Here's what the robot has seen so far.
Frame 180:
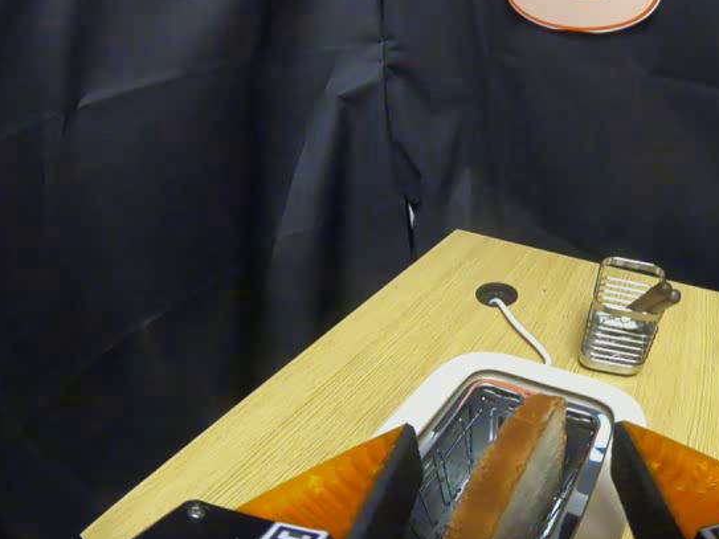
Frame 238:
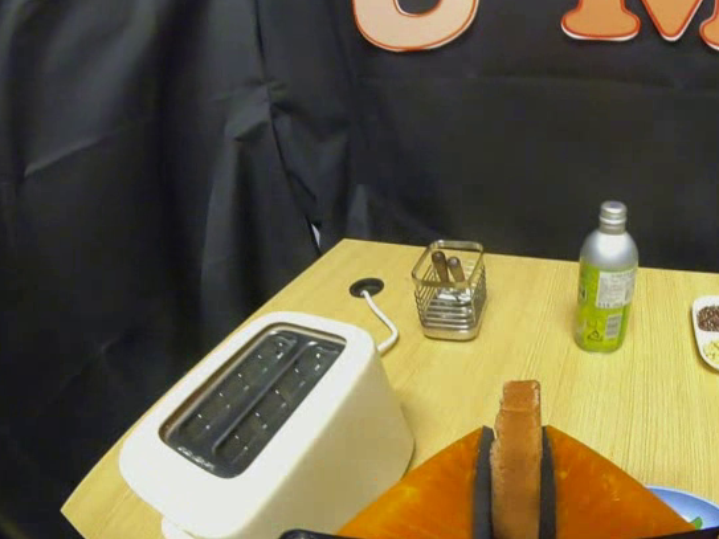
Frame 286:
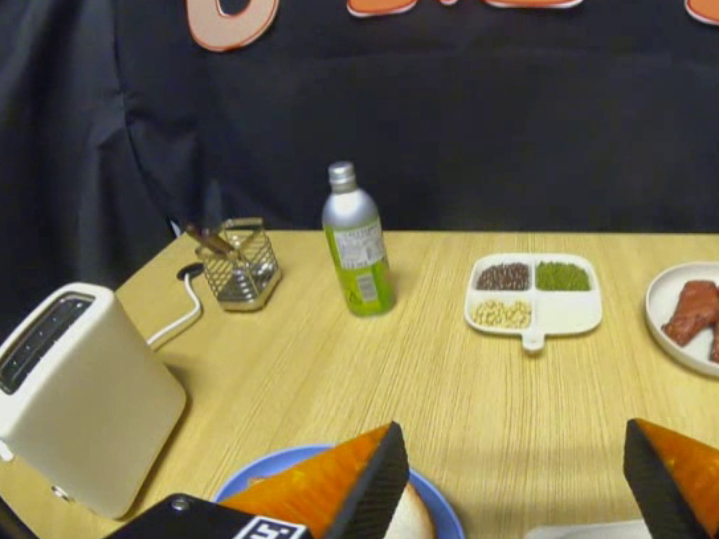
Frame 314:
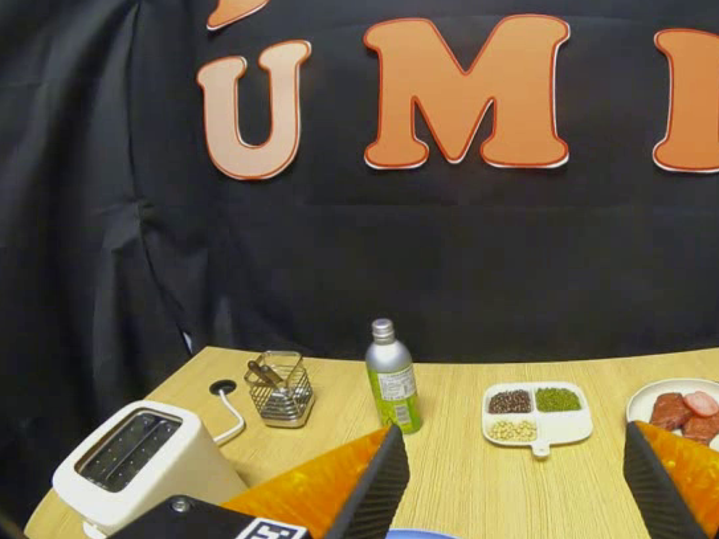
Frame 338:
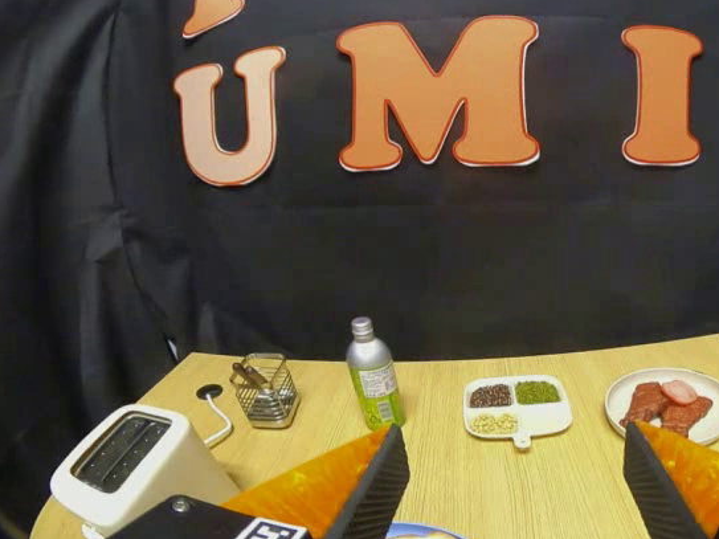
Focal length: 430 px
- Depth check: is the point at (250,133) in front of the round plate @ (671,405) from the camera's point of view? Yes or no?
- no
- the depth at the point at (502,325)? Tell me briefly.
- Roughly 81.6 cm from the viewpoint.
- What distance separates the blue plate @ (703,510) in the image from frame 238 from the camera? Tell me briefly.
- Maybe 20.6 cm.
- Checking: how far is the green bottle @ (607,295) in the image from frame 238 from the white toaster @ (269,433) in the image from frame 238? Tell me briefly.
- ~35.7 cm
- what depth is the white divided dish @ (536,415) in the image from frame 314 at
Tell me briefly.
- Roughly 55.7 cm.
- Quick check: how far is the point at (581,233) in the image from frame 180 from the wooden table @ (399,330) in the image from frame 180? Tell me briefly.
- My estimate is 44.8 cm.
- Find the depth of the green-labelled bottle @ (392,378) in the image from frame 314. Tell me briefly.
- Looks like 55.3 cm.
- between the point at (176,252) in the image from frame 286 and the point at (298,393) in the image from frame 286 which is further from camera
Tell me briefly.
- Probably the point at (176,252) in the image from frame 286.
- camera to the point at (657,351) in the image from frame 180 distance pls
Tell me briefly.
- Estimated at 39.2 cm.
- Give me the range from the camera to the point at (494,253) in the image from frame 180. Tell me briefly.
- It's 61.8 cm away.
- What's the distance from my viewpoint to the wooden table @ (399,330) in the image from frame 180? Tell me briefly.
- Approximately 50.3 cm.
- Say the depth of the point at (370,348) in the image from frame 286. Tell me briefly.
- Close to 48.1 cm.
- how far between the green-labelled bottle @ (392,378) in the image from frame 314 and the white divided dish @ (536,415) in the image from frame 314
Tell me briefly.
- Around 22.1 cm, point to point.
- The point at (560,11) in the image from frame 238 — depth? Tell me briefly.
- 50.0 cm from the camera.
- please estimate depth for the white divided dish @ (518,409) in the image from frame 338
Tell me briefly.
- It's about 57.6 cm away.
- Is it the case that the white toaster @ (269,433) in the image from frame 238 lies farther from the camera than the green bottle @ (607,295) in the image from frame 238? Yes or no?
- no
